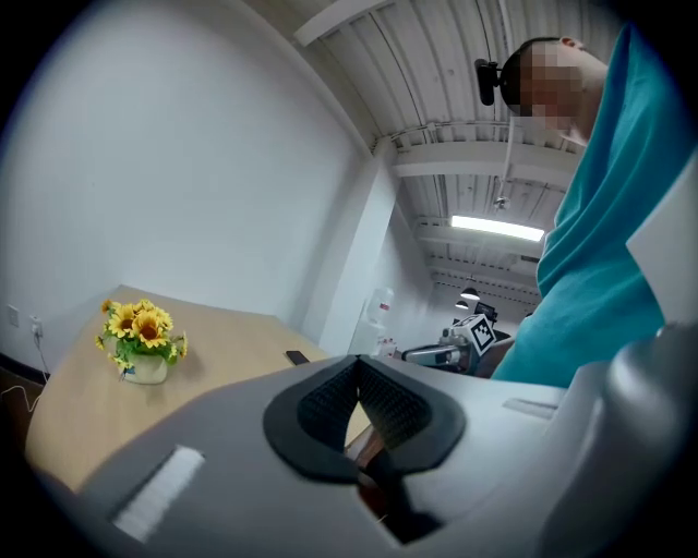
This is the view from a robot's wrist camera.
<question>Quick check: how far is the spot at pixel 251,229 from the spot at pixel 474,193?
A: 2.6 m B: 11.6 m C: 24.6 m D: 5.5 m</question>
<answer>A: 2.6 m</answer>
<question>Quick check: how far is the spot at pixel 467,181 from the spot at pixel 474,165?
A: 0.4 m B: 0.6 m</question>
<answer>B: 0.6 m</answer>
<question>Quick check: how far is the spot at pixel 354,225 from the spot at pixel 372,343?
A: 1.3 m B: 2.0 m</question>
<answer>A: 1.3 m</answer>
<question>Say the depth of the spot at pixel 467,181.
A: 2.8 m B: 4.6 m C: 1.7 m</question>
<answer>C: 1.7 m</answer>
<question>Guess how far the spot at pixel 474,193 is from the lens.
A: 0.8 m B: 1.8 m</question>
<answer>B: 1.8 m</answer>
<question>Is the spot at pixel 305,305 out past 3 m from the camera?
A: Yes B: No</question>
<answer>B: No</answer>
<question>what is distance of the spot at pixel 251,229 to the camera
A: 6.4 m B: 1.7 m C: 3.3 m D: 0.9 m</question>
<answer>D: 0.9 m</answer>
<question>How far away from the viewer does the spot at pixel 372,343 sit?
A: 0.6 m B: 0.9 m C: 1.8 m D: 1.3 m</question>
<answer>C: 1.8 m</answer>
